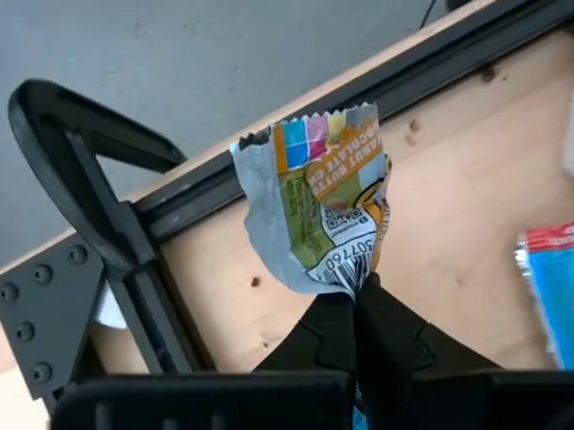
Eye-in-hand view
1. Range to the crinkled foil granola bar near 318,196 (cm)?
9.4 centimeters.
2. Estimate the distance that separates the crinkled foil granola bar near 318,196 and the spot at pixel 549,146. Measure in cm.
12.9 centimeters.
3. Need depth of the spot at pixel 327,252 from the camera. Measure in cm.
9.6 centimeters.
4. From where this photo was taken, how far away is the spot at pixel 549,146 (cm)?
16.2 centimeters.
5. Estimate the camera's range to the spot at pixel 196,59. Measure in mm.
1120 millimeters.
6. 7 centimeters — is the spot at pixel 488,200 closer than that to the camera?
No.
